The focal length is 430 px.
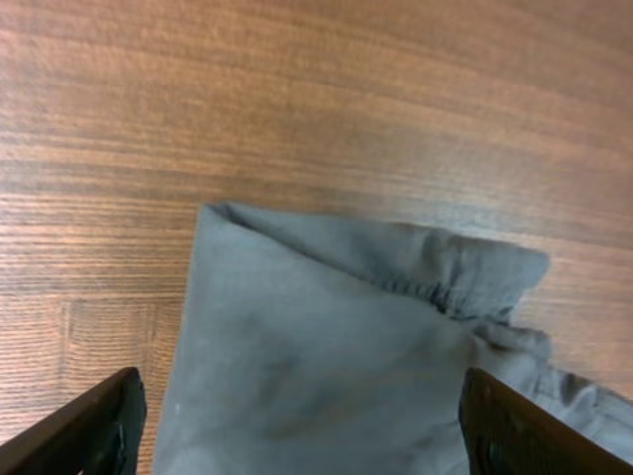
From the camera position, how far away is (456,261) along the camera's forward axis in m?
0.255

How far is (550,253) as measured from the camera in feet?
0.952

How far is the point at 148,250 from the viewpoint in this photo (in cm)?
19.9

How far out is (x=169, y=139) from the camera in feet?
0.649

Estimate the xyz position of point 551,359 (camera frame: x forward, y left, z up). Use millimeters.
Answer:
(300, -164, -85)

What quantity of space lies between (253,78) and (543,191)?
20.0 cm

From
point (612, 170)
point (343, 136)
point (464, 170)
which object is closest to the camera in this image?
point (343, 136)

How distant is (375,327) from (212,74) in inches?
6.09

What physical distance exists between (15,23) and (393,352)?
9.32 inches

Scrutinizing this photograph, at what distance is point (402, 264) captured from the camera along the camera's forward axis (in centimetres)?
24.5

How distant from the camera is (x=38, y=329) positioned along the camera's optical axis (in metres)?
0.186

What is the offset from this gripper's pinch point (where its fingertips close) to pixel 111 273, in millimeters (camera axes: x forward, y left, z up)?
(99, 91, 17)

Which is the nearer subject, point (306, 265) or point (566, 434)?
point (566, 434)

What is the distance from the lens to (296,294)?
0.220 meters

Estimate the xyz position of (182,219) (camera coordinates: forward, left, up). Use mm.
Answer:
(204, 64, 8)

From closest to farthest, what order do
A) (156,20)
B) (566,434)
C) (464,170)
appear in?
1. (566,434)
2. (156,20)
3. (464,170)

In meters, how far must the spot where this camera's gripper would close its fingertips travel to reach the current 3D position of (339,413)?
0.148

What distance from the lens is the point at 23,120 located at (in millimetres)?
176

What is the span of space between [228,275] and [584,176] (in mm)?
249

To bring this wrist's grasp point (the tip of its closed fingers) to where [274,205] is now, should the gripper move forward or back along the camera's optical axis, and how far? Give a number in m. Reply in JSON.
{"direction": "forward", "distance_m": 0.124}

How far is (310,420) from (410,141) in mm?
161

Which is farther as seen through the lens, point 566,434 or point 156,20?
point 156,20

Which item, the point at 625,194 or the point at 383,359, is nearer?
the point at 383,359

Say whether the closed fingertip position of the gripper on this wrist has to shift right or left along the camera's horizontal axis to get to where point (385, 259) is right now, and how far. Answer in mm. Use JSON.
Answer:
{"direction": "right", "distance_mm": 42}

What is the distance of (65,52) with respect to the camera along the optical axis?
17.9cm

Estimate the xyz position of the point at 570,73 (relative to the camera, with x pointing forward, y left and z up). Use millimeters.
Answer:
(280, -165, 107)

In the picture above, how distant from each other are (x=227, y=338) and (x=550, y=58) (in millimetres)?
260
